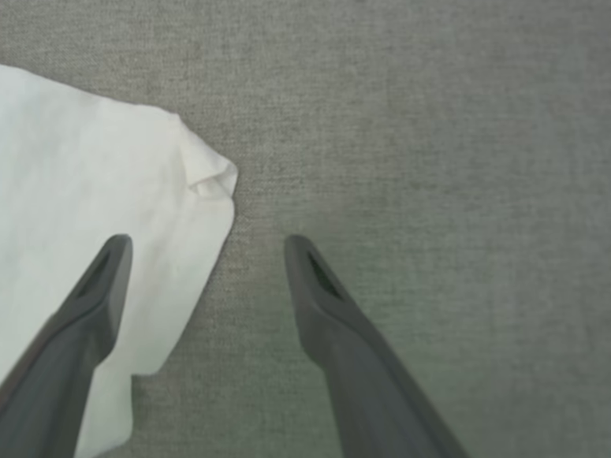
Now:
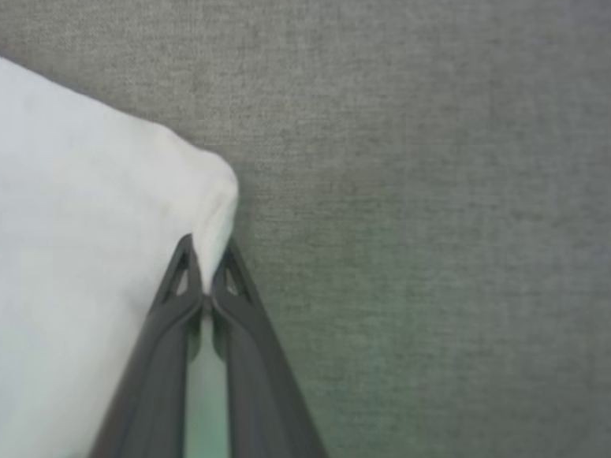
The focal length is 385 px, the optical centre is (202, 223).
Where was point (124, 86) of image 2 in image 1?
[88, 91]
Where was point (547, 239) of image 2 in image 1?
[442, 204]
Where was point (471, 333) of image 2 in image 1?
[385, 285]
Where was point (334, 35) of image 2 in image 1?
[261, 47]
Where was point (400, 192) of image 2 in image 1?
[319, 170]
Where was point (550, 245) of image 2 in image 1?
[445, 209]
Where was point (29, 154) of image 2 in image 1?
[6, 145]
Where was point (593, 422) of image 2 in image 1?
[499, 361]
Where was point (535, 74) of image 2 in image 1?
[423, 73]
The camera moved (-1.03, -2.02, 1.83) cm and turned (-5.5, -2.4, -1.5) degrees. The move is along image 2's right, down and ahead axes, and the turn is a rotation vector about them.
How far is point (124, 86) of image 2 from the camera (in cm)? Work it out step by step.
Same point in image 1: (88, 91)
Lens distortion: small
Corrected for the turn = (88, 91) rotated by (5.5, 2.4, 1.5) degrees = (105, 47)
Parallax in y = 47 - 86 = -39 px
Pixels from centre = 47 - 223 = -176 px
Depth = (focal length × move down - pixels from centre × move ahead) / parallax = (385 × (-2.02) - (-176) × 1.83) / (-39) = (-777.7 - (-322.08)) / (-39) = -455.62 / (-39) = 11.7 cm
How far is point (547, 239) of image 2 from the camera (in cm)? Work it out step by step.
Same point in image 1: (442, 204)
Lens distortion: too large to triangulate
Depth ≈ 10.1 cm
